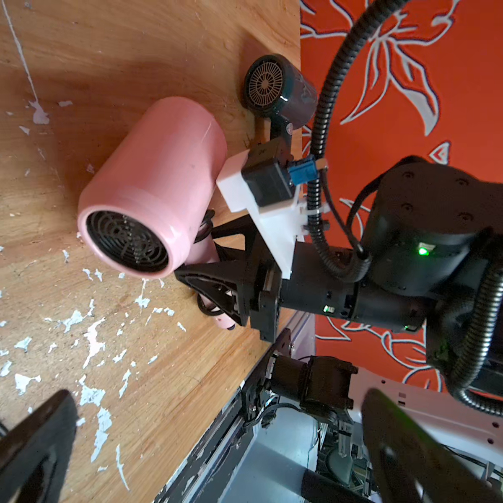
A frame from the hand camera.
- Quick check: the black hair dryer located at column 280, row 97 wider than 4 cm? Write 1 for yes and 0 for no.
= 1
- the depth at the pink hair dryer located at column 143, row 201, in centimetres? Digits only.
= 14.0
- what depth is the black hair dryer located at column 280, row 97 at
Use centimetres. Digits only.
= 33.0
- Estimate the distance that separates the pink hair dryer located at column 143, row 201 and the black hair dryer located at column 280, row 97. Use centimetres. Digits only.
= 26.1
